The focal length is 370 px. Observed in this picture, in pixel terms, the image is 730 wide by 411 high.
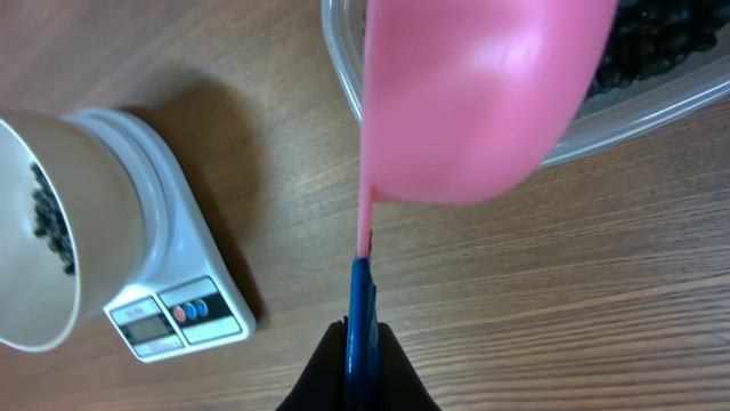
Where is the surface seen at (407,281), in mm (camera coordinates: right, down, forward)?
(32, 52, 254)

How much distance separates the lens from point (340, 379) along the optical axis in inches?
2.63

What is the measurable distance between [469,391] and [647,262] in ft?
0.46

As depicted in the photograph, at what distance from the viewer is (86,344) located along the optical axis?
0.41 m

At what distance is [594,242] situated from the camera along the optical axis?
20.8cm

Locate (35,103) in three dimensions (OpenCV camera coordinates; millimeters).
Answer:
(-303, -95, 342)

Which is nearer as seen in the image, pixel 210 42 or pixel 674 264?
pixel 674 264

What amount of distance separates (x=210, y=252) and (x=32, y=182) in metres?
0.17

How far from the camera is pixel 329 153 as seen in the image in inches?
9.90

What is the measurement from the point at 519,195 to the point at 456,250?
0.168 ft

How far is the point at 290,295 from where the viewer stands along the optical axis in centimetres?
29.1

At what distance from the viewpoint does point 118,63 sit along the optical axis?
296mm

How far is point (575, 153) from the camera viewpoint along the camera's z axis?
142mm

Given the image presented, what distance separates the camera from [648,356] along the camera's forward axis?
0.21 meters

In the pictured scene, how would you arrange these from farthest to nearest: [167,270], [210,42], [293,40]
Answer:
[167,270], [210,42], [293,40]

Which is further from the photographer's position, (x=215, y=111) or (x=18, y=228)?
(x=18, y=228)

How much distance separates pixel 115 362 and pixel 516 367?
40.3 centimetres
